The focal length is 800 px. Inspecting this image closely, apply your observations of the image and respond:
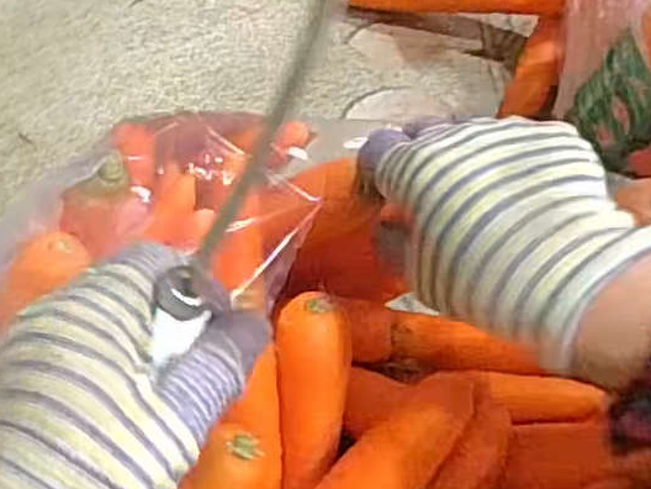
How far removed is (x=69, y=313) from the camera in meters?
0.24

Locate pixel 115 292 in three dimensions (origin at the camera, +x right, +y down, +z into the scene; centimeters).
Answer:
(-6.8, 1.5, 25.2)

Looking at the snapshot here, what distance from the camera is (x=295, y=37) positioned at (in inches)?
23.15

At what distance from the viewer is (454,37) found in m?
0.60

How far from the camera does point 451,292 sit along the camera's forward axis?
0.31 metres

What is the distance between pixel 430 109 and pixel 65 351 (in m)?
0.39

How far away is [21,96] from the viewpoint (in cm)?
55.5

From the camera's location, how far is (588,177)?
31.7cm

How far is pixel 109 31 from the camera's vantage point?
576mm

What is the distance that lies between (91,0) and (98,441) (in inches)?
17.52

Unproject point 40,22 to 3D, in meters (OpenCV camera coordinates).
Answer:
(-0.219, -0.170, 0.577)

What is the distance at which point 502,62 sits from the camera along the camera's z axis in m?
0.59

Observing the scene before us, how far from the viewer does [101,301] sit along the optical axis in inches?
9.79

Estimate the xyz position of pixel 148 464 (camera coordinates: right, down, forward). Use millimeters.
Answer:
(-54, 66, 241)
